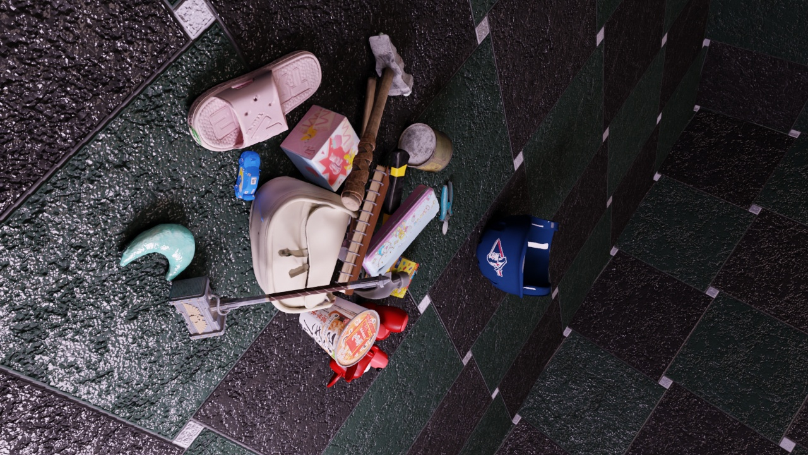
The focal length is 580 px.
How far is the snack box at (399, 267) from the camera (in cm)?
131.7
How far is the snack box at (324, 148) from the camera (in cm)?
95.7
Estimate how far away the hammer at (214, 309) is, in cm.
88.7
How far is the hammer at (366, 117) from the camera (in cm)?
107.3
